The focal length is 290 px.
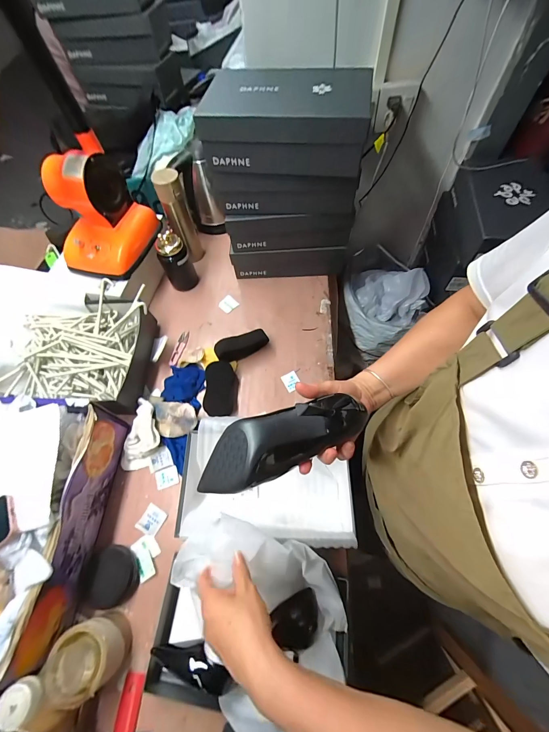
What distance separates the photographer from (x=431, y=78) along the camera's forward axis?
63.1 cm

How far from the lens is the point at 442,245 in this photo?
856 millimetres

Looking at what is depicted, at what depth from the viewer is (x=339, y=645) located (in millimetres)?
462

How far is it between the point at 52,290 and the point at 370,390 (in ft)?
2.516

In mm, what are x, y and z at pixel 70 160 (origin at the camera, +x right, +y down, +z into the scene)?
(-415, -419, 595)

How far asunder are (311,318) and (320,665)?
0.659m

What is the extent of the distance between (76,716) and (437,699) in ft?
2.598

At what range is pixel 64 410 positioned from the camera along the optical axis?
1.775 feet

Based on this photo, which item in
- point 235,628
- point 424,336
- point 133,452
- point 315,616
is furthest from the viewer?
point 133,452

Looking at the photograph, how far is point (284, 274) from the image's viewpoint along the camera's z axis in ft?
2.682

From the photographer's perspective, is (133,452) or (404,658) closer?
(133,452)

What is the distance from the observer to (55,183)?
622 millimetres

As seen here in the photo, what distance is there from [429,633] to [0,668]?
1.069 m

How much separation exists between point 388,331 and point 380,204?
0.371 m

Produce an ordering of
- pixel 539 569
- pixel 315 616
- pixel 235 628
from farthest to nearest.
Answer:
pixel 315 616
pixel 235 628
pixel 539 569

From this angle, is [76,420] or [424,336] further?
[76,420]

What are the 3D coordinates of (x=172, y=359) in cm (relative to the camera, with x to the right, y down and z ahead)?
(-25.5, -1.7, 72.9)

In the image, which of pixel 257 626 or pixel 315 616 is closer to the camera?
pixel 257 626

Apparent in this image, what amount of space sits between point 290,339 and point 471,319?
1.373 feet

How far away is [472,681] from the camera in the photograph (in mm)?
689

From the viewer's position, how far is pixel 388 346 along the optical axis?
0.884m

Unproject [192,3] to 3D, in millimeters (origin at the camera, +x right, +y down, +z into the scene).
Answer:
(-396, -1749, 1405)

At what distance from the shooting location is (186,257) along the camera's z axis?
75.3 cm
